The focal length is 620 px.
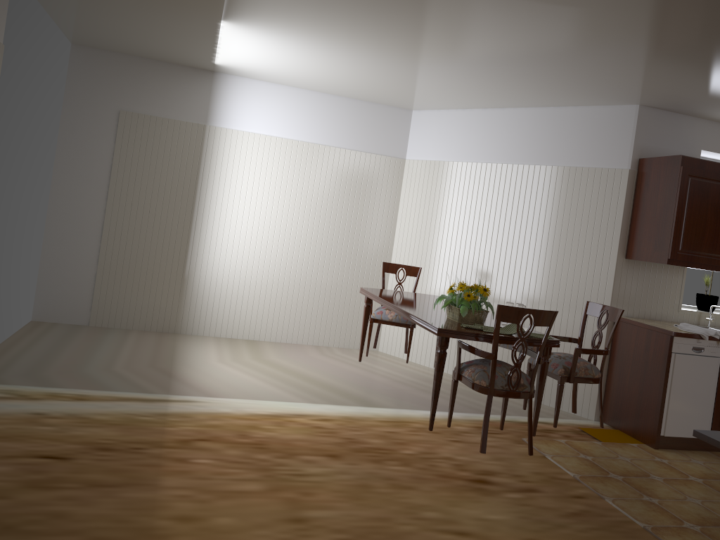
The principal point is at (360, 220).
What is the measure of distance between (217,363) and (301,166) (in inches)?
81.4

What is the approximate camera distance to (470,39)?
3.78 metres

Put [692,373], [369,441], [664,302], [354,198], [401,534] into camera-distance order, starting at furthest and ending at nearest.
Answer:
[354,198], [664,302], [692,373], [369,441], [401,534]

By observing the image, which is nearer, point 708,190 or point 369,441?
point 369,441

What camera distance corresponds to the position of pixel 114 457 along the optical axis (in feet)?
9.55

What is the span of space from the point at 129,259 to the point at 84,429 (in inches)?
103

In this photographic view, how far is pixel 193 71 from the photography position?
5715 millimetres

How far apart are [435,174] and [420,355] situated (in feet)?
5.70

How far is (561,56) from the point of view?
12.7 ft

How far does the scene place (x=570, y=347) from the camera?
4.94m

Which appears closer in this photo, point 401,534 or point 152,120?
point 401,534

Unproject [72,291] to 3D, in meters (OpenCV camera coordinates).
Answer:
(-2.55, 0.63, 5.51)

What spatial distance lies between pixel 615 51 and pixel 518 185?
6.19 ft

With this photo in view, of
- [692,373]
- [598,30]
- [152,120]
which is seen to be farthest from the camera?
[152,120]

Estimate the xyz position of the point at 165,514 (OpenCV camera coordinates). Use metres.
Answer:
(-0.77, 1.16, 2.46)

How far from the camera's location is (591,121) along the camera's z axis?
16.5 feet

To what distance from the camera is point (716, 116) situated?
4803mm

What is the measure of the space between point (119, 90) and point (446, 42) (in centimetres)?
316

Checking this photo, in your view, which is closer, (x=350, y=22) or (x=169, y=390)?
(x=350, y=22)

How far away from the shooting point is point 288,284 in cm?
600

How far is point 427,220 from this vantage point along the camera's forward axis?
6008mm

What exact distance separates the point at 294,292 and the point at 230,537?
3700mm

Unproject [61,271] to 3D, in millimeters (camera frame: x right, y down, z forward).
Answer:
(-2632, 454, 5482)
